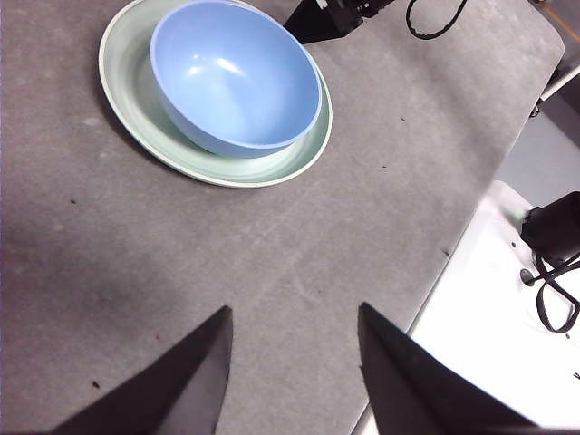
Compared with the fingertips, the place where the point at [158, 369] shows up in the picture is lower.
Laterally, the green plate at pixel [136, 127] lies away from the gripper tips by 122 mm left.
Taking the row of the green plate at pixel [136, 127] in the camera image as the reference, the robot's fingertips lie below it.
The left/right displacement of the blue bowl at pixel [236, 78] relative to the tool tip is 58 mm left.
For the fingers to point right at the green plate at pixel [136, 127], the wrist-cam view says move up.
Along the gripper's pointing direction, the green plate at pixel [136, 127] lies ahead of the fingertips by 211 mm.
